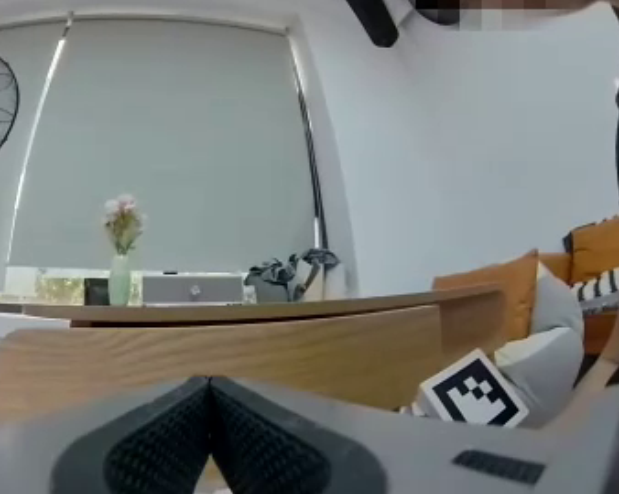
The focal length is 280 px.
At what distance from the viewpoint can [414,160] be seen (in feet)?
6.267

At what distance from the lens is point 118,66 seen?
1.248 metres

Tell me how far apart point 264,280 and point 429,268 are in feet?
3.451

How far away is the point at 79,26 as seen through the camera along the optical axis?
3.784 feet

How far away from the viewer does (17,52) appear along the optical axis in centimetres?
90.1

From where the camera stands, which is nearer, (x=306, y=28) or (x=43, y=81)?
(x=43, y=81)

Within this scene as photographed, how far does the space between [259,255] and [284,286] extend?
0.293m

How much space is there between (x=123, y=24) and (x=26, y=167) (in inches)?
50.90

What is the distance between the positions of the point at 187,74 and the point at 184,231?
1071mm

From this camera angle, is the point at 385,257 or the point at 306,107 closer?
the point at 385,257

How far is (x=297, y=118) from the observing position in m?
1.791

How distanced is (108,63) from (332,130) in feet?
4.843

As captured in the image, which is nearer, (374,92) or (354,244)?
(354,244)

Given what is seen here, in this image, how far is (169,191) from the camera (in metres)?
1.276

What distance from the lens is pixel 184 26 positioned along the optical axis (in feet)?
5.067

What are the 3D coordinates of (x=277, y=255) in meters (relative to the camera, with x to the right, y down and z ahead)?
(-0.170, 0.045, 1.514)

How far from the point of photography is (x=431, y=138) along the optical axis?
2089 mm

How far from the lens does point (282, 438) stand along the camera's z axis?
0.240 ft

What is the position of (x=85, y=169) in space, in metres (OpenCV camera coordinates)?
(-1.112, -0.419, 1.062)

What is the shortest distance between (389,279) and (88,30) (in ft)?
8.313

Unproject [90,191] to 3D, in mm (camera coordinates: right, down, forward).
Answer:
(-1062, -292, 1062)
